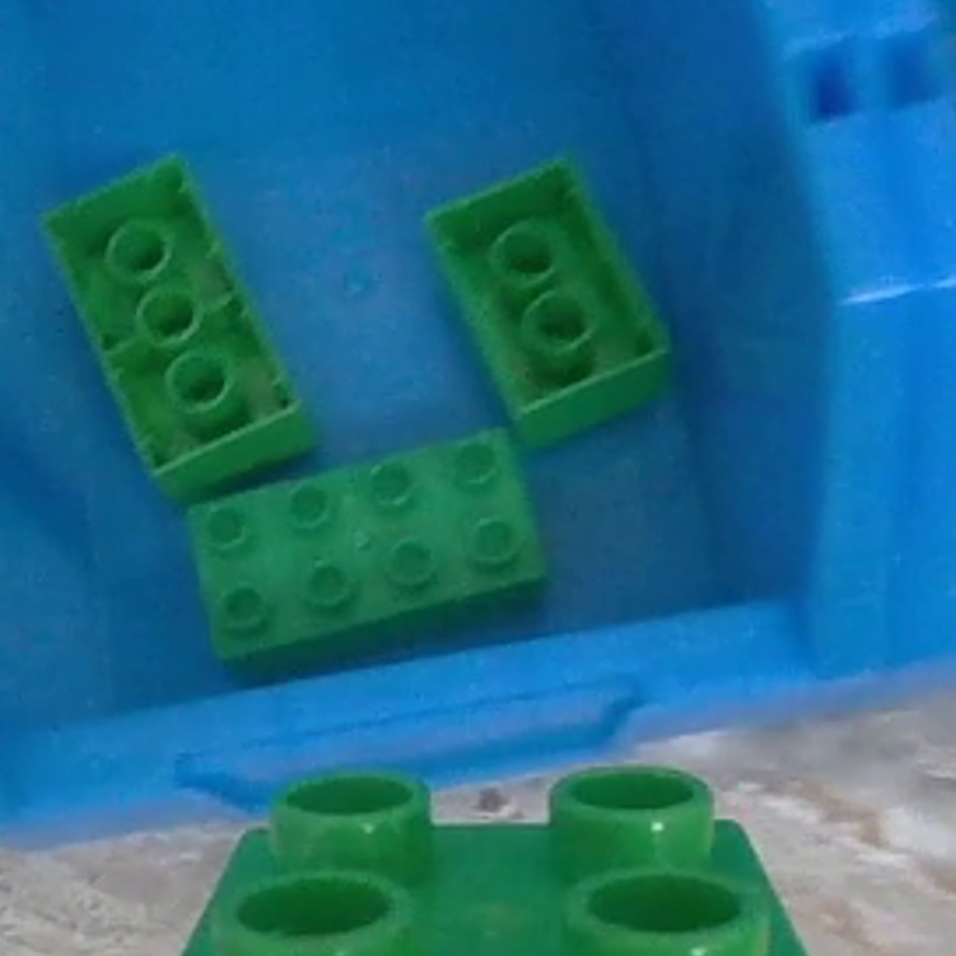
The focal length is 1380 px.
Need depth of the green brick seen at (569, 330) from the camera.
Answer:
roughly 27.5 centimetres
Need depth of the blue container seen at (365, 29) from the camera.
Answer:
roughly 30.8 centimetres
Can you estimate how far the blue container seen at (365, 29) is from the green brick seen at (569, 330)?
Answer:
roughly 9.4 centimetres
